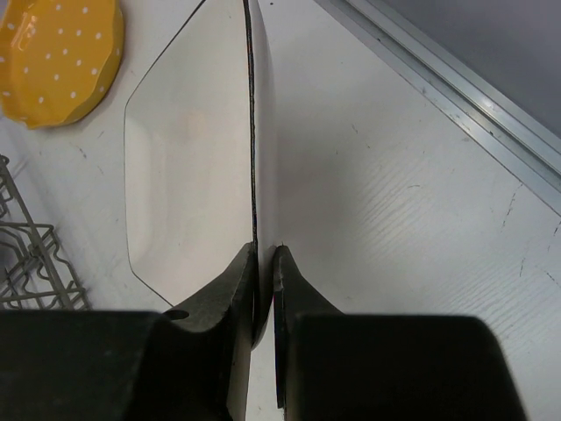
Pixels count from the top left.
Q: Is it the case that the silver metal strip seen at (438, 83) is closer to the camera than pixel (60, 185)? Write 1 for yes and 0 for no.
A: 1
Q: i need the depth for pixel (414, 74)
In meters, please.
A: The camera is 0.269 m from pixel (414, 74).
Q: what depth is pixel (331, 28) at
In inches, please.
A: It's roughly 11.5 in from the lens.
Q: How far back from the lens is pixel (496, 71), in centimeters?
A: Around 24.5 cm.
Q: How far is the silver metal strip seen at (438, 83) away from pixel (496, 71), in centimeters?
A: About 3.8 cm apart.
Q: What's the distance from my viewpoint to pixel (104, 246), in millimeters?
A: Roughly 361 mm.
